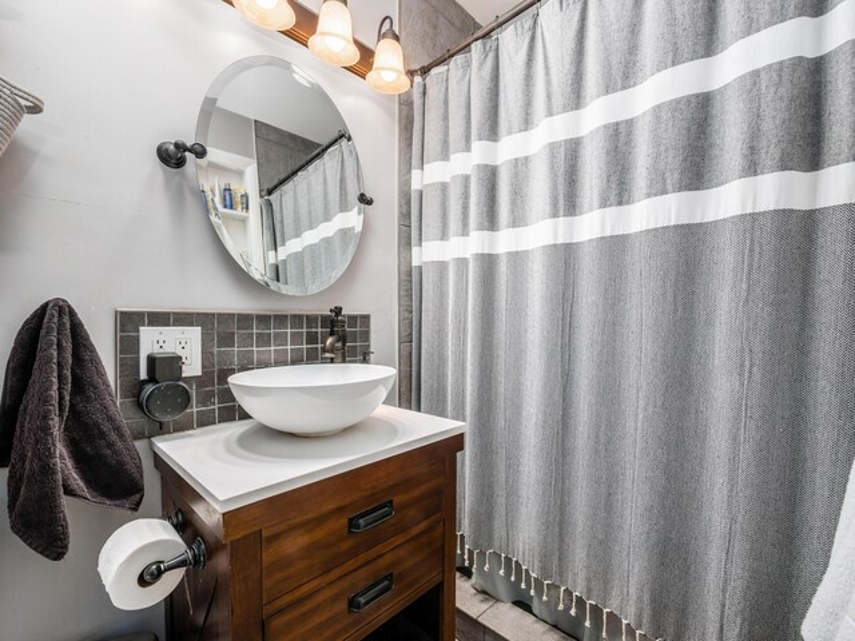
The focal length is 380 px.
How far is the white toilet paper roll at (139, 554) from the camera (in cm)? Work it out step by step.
Edges: (141, 518), (141, 610)
True size ≈ 16.0 cm
Size in pixels = 610 − 518 = 92 px
Depth = focal length × true size / size in pixels = 380 × 16.0 / 92 = 66.1 cm
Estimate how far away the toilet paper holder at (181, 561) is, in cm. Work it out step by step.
Edges: (179, 509), (142, 585)
True size ≈ 15.1 cm
Size in pixels = √((179 − 142)² + (585 − 509)²) = 85 px
Depth = focal length × true size / size in pixels = 380 × 15.1 / 85 = 67.5 cm
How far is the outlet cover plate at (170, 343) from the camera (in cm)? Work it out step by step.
Edges: (138, 353), (201, 353)
True size ≈ 15.2 cm
Size in pixels = 201 − 138 = 63 px
Depth = focal length × true size / size in pixels = 380 × 15.2 / 63 = 91.7 cm
